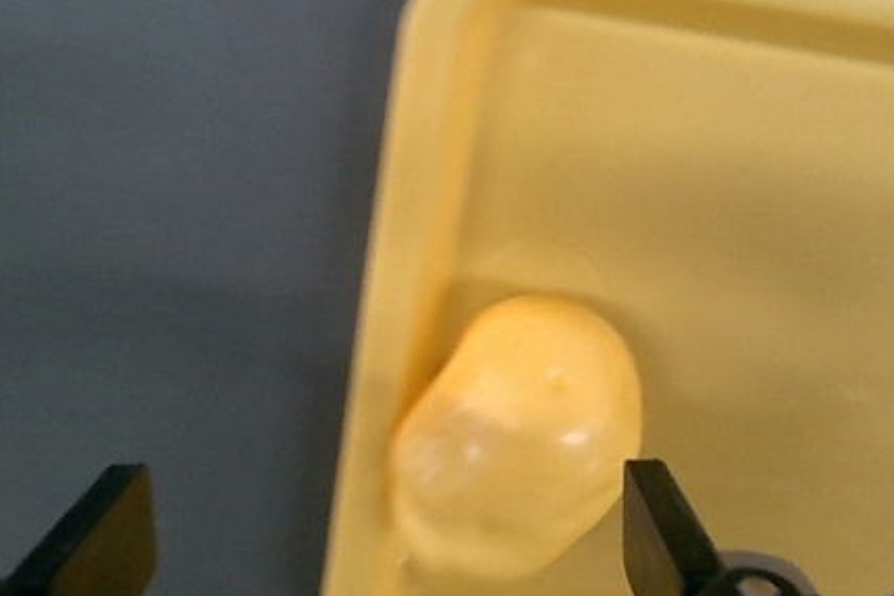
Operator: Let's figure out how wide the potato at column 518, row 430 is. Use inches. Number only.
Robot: 2.5
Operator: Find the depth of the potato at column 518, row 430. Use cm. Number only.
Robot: 22.4
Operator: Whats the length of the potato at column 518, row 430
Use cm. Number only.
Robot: 9.3
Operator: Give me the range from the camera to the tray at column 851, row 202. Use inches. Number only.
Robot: 9.8
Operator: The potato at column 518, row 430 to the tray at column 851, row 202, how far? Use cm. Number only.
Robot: 12.7
